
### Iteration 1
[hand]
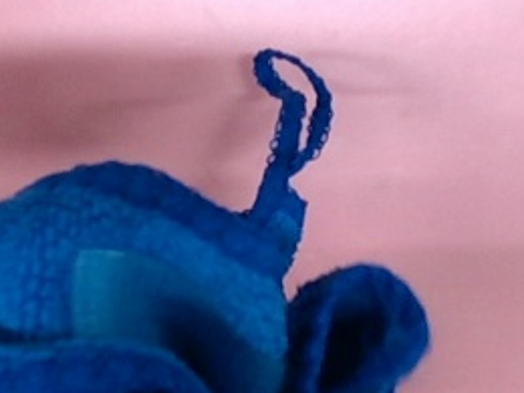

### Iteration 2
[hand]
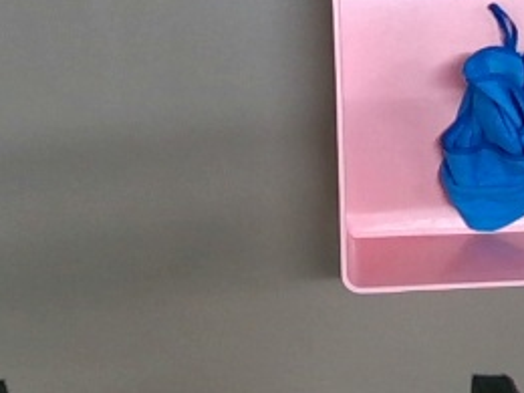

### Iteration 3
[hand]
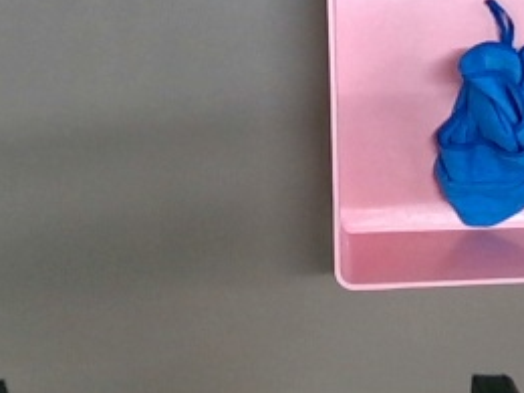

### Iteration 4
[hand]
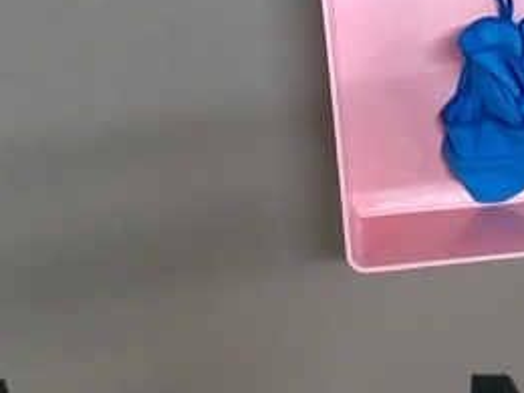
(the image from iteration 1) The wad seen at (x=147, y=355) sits 0.09 m from the camera.
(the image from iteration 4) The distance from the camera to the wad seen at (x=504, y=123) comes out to 0.58 m.
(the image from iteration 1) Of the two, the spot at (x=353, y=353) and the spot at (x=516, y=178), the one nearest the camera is the spot at (x=353, y=353).
